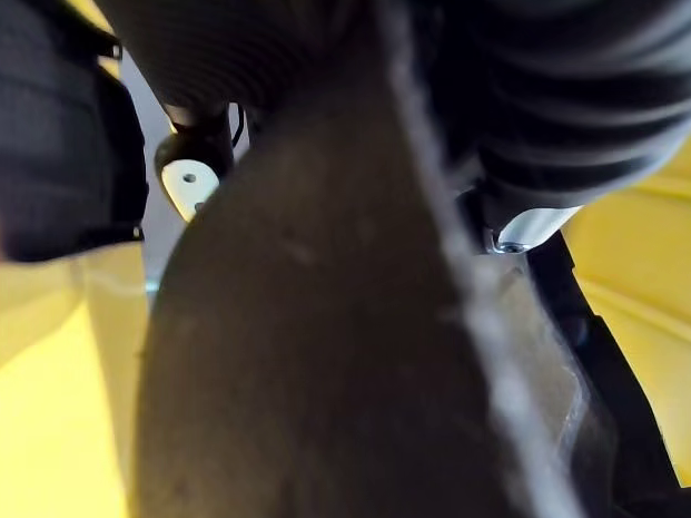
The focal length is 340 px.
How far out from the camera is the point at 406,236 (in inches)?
2.12

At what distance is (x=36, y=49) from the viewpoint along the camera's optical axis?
0.181 metres

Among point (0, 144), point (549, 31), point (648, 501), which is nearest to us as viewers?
point (549, 31)

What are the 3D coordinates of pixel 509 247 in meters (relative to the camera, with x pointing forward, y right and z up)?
(0.086, 0.042, 0.003)

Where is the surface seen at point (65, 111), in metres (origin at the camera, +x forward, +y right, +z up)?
(0.219, -0.177, 0.092)

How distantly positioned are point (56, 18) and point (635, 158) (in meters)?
0.256

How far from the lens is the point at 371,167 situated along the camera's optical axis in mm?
57

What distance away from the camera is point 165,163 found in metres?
0.084

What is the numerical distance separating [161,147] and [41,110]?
0.188 metres

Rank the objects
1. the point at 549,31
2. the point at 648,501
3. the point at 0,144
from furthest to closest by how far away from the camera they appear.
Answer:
the point at 0,144 → the point at 648,501 → the point at 549,31

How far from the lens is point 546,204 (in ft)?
0.224

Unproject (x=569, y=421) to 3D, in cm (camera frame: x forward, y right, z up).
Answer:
(7.5, 5.1, -3.7)

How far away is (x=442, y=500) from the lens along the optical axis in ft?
0.187

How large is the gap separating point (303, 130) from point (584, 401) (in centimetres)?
9.2

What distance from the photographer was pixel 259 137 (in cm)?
7.0

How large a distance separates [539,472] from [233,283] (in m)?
0.063

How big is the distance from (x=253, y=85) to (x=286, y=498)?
0.242 ft

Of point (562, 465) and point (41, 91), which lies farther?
point (41, 91)

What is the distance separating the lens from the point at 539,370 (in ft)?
0.234

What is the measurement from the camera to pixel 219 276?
6.5 centimetres

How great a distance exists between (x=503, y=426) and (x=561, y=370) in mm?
41

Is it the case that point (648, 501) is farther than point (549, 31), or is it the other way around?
point (648, 501)

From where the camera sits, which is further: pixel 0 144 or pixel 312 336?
pixel 0 144
